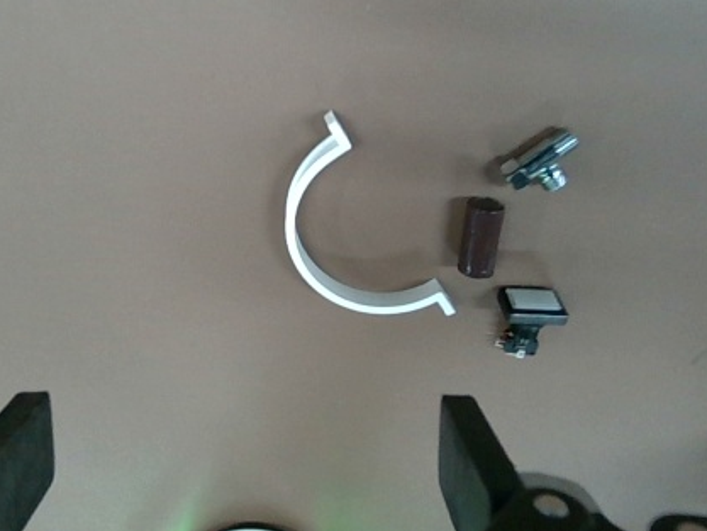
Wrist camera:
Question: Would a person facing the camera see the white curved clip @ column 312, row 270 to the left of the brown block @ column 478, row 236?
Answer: No.

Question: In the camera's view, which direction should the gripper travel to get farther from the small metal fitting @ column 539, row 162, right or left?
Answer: Left.

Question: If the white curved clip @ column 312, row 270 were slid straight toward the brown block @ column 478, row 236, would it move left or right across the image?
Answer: Right.

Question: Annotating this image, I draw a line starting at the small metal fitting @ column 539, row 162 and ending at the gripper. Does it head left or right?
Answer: Left.

